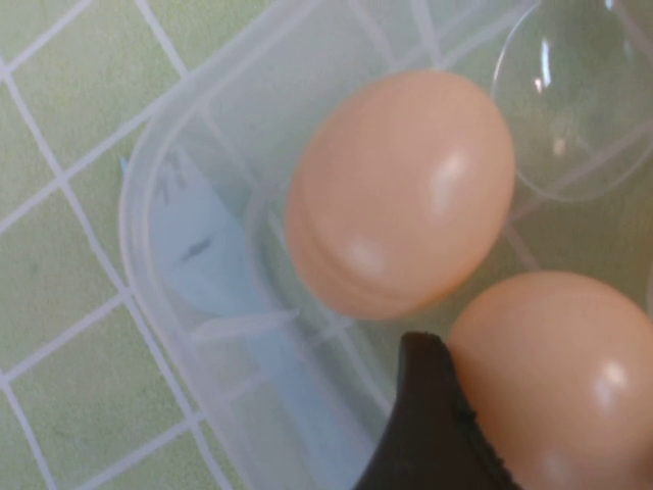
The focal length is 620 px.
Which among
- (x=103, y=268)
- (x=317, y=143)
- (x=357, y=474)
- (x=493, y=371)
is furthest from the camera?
(x=103, y=268)

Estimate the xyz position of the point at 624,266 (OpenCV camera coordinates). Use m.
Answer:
(0.068, 0.004, 0.145)

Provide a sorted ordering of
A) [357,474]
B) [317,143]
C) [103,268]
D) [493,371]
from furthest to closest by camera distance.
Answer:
[103,268], [357,474], [317,143], [493,371]

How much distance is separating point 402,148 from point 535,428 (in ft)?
0.18

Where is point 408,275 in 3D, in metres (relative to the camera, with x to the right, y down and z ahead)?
(0.016, 0.005, 0.121)

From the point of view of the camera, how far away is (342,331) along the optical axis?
0.17m

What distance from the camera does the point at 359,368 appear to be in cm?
16.3

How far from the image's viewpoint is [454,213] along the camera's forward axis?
0.12m

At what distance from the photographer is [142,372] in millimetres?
182

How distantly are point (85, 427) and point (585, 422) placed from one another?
0.14m

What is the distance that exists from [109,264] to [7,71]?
76mm

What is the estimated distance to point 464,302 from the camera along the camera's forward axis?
0.15 m

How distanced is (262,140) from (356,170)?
0.06m

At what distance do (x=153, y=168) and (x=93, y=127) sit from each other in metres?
0.03

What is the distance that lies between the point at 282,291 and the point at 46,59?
110 millimetres

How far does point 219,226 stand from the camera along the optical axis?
0.17 metres

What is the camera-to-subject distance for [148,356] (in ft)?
0.60

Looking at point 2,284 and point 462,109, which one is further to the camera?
point 2,284

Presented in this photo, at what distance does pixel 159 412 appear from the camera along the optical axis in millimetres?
180

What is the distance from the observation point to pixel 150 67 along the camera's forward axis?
0.19 m

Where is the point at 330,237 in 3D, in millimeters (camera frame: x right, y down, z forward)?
(0, -3, 124)

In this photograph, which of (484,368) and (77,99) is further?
(77,99)

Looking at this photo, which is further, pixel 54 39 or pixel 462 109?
pixel 54 39
